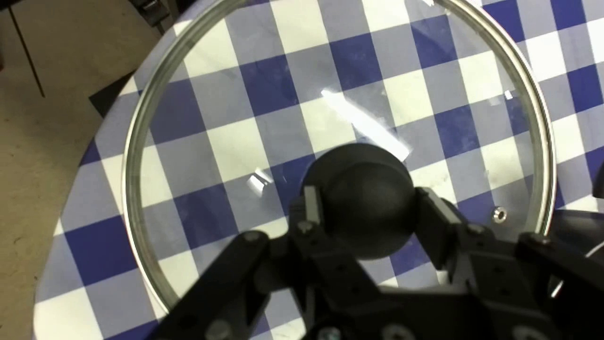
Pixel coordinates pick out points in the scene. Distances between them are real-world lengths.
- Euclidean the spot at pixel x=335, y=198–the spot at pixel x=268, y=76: 6.5 inches
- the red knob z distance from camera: No red knob in view
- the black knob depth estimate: 6.2 inches
